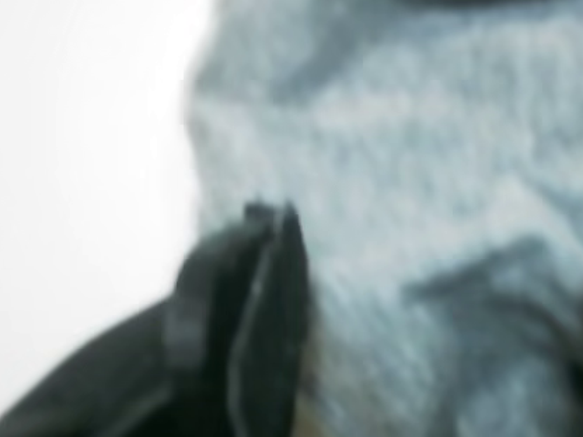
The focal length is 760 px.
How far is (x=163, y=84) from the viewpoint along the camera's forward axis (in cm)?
21.3

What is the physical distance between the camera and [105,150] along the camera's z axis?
8.38 inches

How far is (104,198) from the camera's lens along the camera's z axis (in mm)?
210

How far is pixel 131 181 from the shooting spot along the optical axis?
0.21 m

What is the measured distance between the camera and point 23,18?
0.23 meters

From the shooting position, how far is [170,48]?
21.4 cm

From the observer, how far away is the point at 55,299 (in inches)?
8.16

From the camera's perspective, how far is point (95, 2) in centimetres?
22.3

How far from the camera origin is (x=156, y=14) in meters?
0.22
